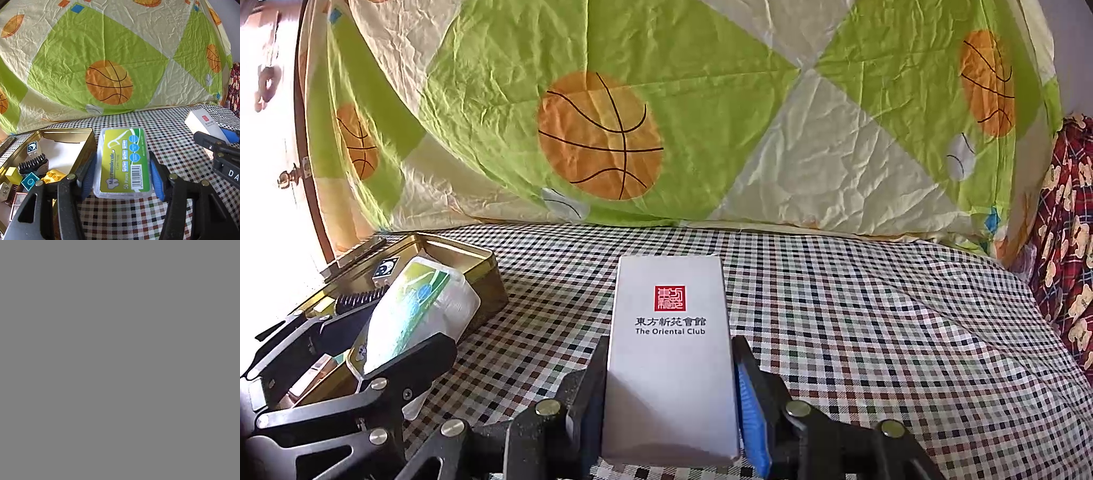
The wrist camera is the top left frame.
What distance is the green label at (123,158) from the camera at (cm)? ~10.0 cm.
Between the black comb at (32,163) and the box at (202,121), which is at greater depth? The black comb.
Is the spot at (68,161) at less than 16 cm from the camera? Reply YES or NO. NO.
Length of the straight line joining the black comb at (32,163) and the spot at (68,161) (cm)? ~8.3 cm.
